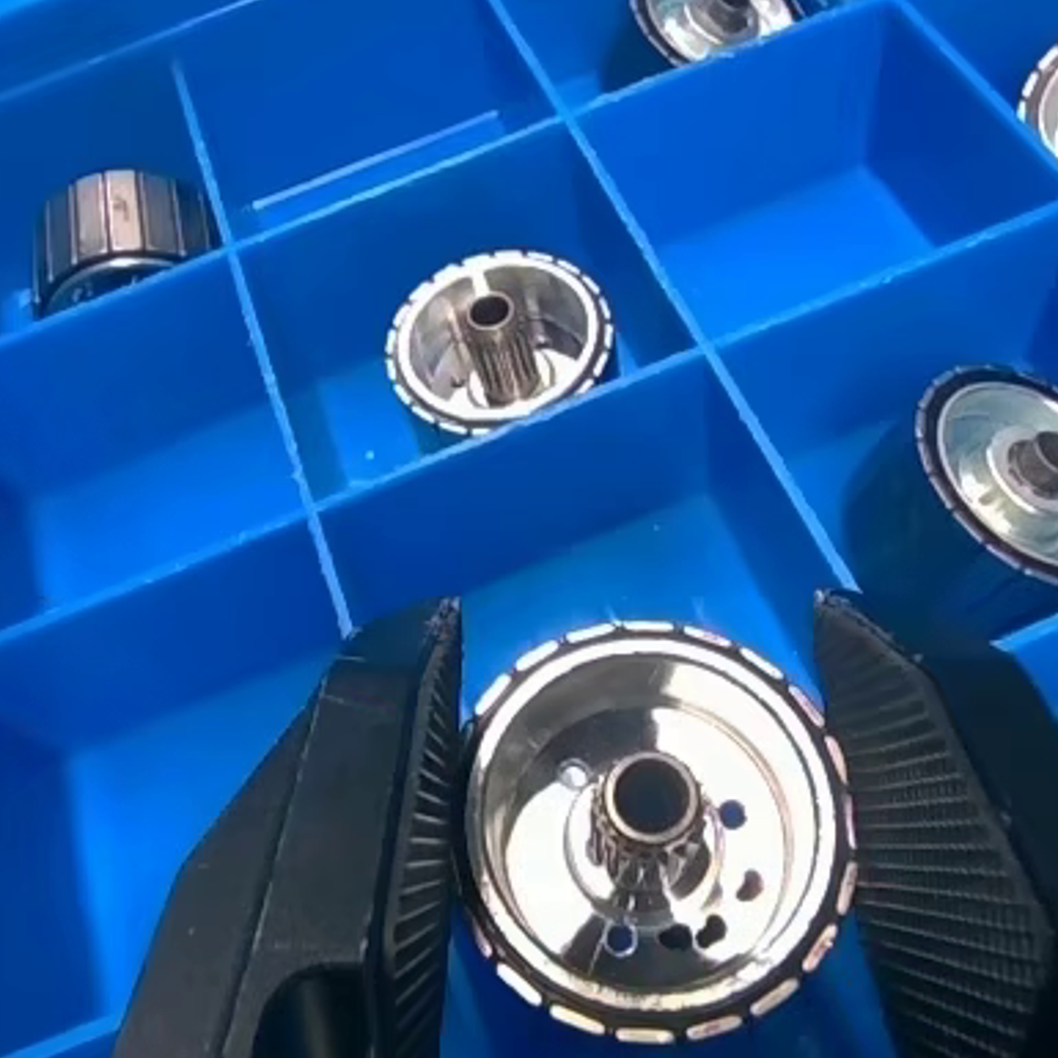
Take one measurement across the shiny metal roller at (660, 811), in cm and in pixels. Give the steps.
True span: about 3.7 cm
Edge pixels: (660, 622), (660, 1042)
Apparent span = 1042 - 622 = 420 px
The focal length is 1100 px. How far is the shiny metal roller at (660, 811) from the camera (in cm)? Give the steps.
Distance from the camera = focal length * true span / apparent span = 1100 * 3.7 / 420 = 9.7 cm
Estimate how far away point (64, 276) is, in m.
0.17
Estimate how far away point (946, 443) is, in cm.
13.7
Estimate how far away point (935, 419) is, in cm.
13.8
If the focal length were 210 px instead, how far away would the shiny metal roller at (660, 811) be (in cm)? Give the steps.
Distance from the camera = focal length * true span / apparent span = 210 * 3.7 / 420 = 1.9 cm
